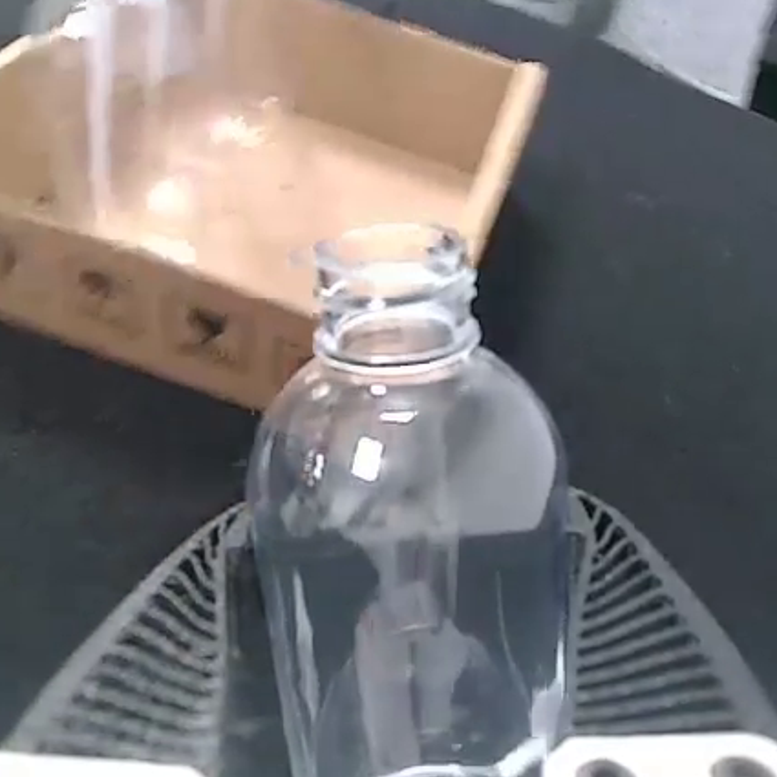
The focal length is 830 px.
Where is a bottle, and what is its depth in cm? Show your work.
Pixel: (406, 487)
Opposite edges: (255, 524), (565, 524)
Size in the image = 565 − 255 = 310 px
True size ≈ 4.1 cm
Distance from the camera = focal length × true size / size in the image = 830 × 4.1 / 310 = 11.0 cm
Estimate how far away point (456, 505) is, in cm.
10.0
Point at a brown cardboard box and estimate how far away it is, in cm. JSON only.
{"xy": [406, 121], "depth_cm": 32.6}
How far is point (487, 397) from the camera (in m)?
0.105
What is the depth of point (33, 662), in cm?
18.6
